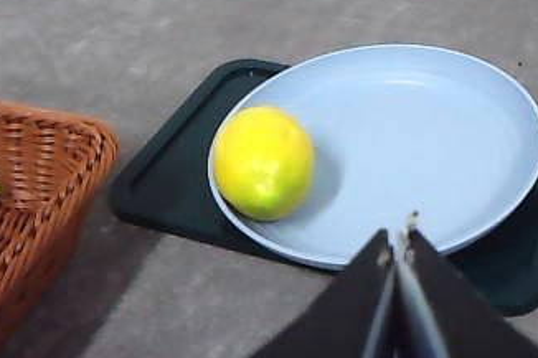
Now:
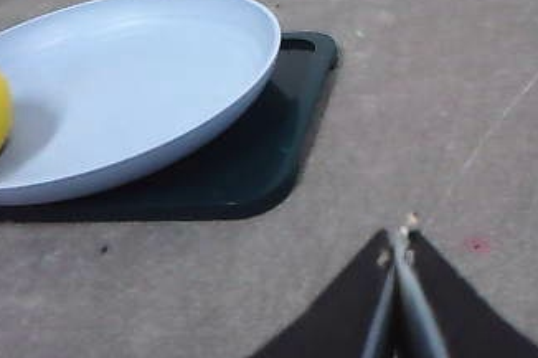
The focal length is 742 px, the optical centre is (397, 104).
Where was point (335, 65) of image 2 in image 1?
out of view
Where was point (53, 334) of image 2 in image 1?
out of view
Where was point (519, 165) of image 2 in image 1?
out of view
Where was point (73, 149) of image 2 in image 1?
[357, 208]
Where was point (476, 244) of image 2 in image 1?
out of view
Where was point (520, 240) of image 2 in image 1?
out of view
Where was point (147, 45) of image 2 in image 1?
[410, 100]
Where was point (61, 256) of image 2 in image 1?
hidden
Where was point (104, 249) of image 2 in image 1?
hidden
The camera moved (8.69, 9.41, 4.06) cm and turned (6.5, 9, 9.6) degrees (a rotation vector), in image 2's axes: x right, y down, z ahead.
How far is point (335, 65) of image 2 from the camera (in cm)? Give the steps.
In image 1: out of view, so can't triangulate
Estimated depth ≈ 44.0 cm
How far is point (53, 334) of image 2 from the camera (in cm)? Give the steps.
In image 1: out of view, so can't triangulate
Estimated depth ≈ 28.6 cm
